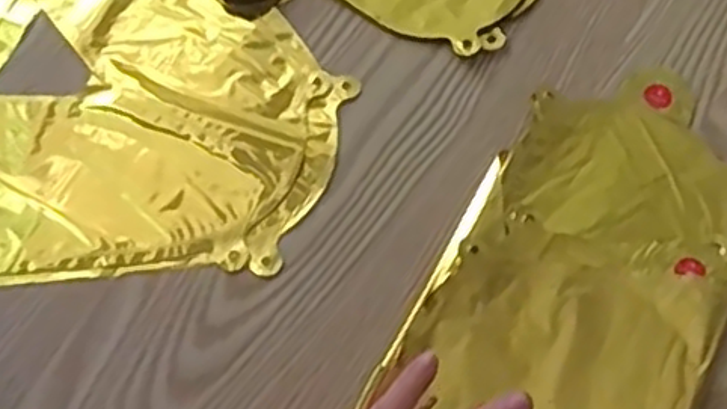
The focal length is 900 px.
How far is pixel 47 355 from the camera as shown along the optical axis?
1.459ft

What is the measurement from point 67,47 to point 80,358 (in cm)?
18.3

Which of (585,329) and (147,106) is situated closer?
(585,329)

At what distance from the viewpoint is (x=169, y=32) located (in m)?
0.51

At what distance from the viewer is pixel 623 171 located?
0.47 meters

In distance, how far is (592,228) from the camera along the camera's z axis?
45.4 cm

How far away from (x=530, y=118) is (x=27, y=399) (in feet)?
0.94

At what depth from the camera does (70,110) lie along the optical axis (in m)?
0.50

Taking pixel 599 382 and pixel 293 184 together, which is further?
pixel 293 184

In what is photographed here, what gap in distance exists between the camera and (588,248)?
0.45 metres

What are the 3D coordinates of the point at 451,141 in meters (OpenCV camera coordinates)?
(0.047, -0.034, 0.480)

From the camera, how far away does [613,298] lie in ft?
1.44

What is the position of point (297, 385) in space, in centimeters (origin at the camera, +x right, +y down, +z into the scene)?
(-3.1, 8.6, 43.3)

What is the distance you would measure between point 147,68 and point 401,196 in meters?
0.16

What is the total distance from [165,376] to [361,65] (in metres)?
0.20

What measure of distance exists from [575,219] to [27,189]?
0.933 ft

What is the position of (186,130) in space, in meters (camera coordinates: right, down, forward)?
(-0.095, -0.040, 0.488)

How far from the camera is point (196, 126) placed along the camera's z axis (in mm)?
489

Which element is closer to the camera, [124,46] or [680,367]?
[680,367]

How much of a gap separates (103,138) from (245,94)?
0.259ft

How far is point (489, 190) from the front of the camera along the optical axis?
0.46 meters
